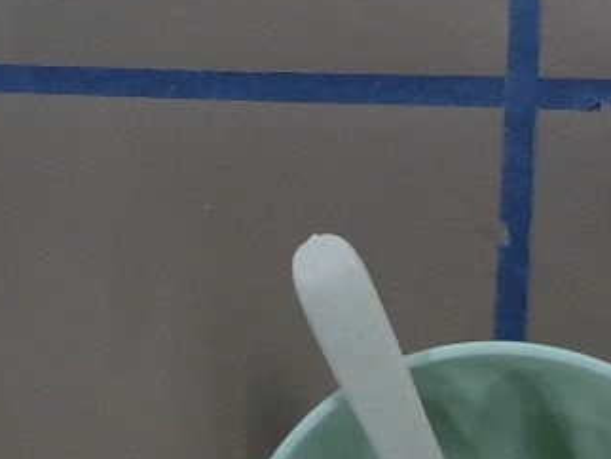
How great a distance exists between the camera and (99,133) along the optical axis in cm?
29.7

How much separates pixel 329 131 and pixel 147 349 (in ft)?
0.30

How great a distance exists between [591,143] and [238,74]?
4.50 inches

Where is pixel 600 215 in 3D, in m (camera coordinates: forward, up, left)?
(0.260, 0.004, -0.089)

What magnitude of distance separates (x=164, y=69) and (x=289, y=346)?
0.331 feet

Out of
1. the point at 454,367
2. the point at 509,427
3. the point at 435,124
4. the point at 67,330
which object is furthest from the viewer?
the point at 67,330

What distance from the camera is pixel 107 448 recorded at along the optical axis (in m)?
0.29

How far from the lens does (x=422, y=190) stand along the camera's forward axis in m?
0.27

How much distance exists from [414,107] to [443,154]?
18 millimetres

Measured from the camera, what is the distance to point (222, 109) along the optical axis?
0.29 metres

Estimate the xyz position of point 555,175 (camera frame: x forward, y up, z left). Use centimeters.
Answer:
(26.4, 1.6, -7.6)

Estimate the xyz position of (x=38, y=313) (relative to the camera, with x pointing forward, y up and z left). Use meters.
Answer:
(0.296, -0.028, 0.088)

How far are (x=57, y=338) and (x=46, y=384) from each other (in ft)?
0.05

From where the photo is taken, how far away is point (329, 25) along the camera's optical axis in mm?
283

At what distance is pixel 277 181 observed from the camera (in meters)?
0.28

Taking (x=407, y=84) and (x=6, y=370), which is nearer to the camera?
(x=407, y=84)

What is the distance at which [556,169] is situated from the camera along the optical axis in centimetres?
26.4

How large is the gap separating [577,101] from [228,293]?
12.4 centimetres

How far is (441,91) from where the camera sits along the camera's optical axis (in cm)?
27.3

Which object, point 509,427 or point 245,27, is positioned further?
point 245,27

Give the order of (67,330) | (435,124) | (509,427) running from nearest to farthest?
(509,427), (435,124), (67,330)

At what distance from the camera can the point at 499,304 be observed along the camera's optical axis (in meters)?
0.26
